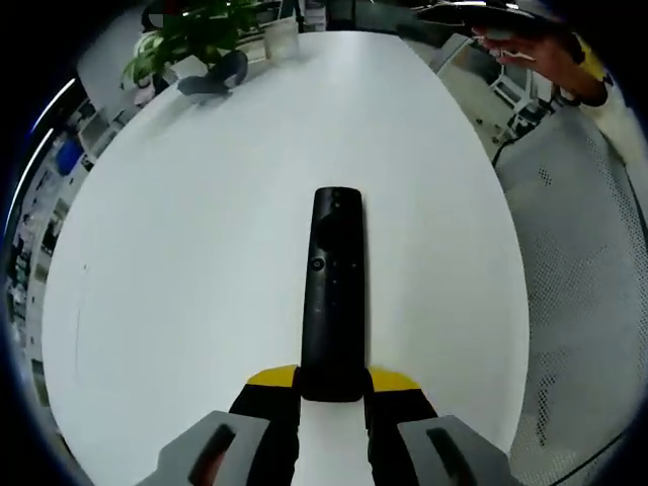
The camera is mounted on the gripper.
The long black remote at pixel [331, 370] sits 10.6 cm from the camera.
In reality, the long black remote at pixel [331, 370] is 3.4 cm wide.
